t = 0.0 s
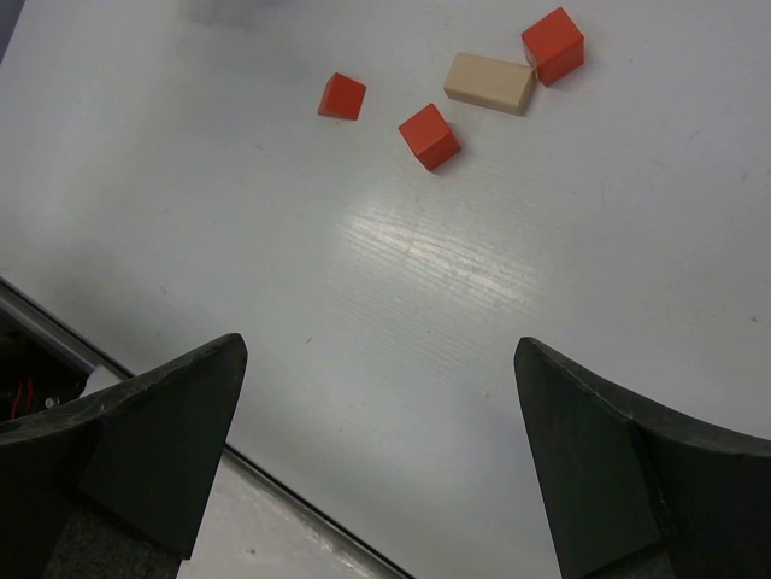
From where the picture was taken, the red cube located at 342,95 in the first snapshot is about 0.377 metres away.
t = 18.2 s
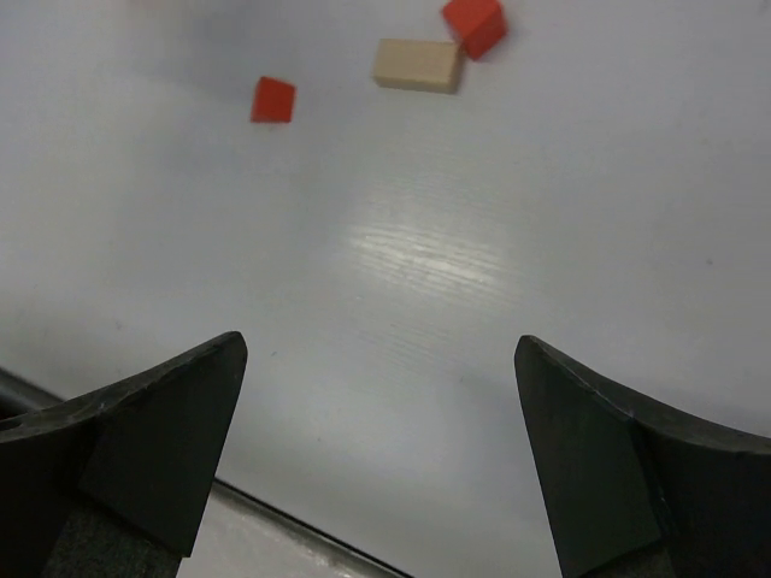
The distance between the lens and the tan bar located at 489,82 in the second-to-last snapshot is 0.328 metres.
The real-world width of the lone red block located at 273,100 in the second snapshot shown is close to 0.030 metres.
